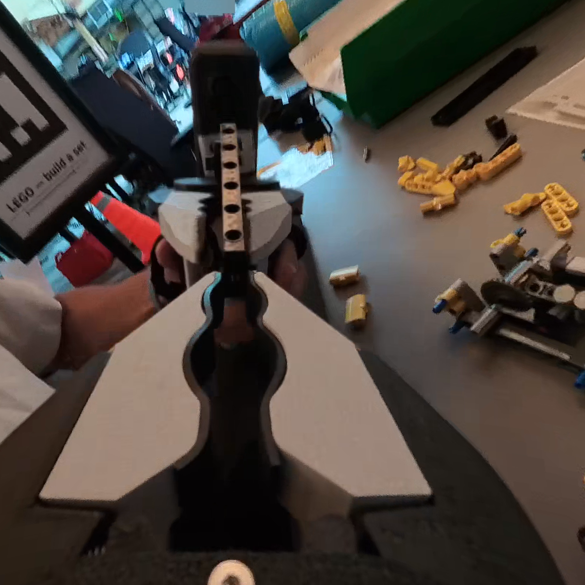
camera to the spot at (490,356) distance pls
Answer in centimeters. 23.0cm.
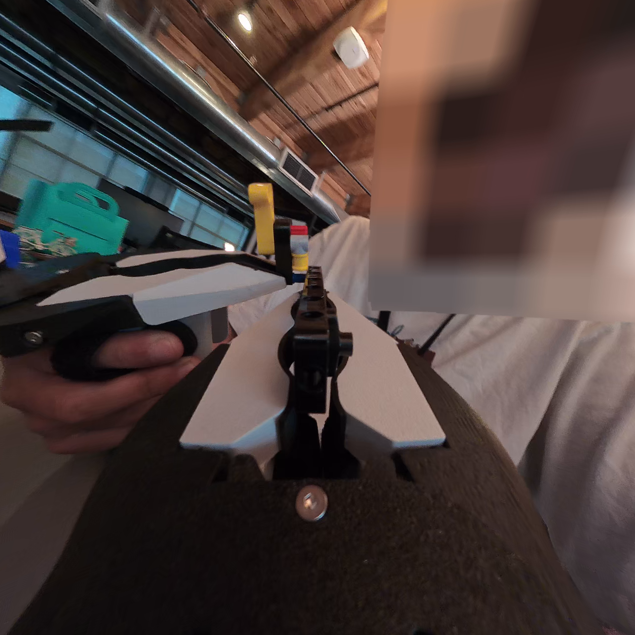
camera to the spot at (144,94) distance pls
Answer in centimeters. 425.4cm.
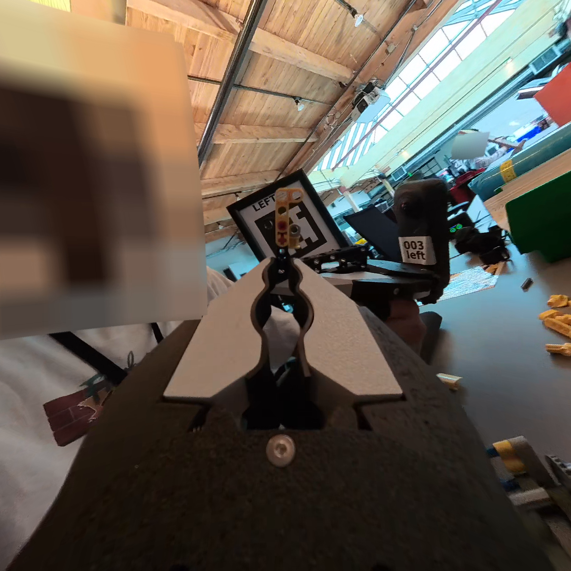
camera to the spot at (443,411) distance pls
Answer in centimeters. 6.0cm.
